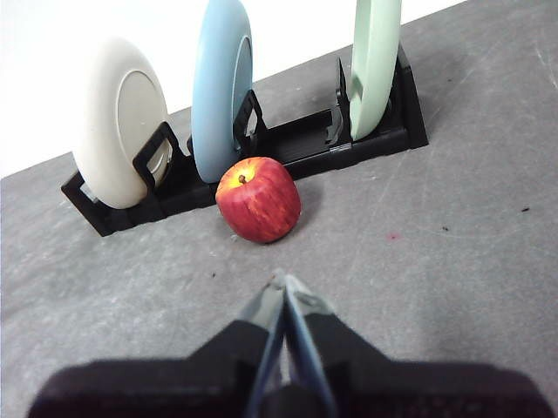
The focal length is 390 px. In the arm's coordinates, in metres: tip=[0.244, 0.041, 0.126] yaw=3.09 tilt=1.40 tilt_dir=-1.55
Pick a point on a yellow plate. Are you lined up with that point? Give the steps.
Yellow plate: pixel (119, 121)
Going straight down, the gripper lands: below the image
Error right in the image: about -0.174 m
Error up in the image: about 0.284 m
Image right, in the arm's axes = (cos(yaw), sin(yaw)) = (cos(3.09), sin(3.09)) = (-0.999, 0.052)
Image up, in the arm's axes = (-sin(yaw), cos(yaw)) = (-0.052, -0.999)
Move = error right * image right + error up * image up = -0.174 * (-0.999, 0.052) + 0.284 * (-0.052, -0.999) = (0.159, -0.293) m
New position = tip + move = (0.244, 0.041) + (0.159, -0.293) = (0.403, -0.252) m
Length of the move = sqrt(0.159^2 + (-0.293)^2) = 0.333 m
Lined up (within 0.02 m)? 0.333 >= 0.02, so no
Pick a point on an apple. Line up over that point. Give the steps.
Apple: pixel (258, 199)
Going straight down, the gripper lands: below the image
Error right in the image: about -0.044 m
Error up in the image: about 0.170 m
Image right, in the arm's axes = (cos(yaw), sin(yaw)) = (cos(3.09), sin(3.09)) = (-0.999, 0.052)
Image up, in the arm's axes = (-sin(yaw), cos(yaw)) = (-0.052, -0.999)
Move = error right * image right + error up * image up = -0.044 * (-0.999, 0.052) + 0.170 * (-0.052, -0.999) = (0.035, -0.172) m
New position = tip + move = (0.244, 0.041) + (0.035, -0.172) = (0.279, -0.131) m
Length of the move = sqrt(0.035^2 + (-0.172)^2) = 0.176 m
Lined up before the move (within 0.02 m)? 0.176 >= 0.02, so no
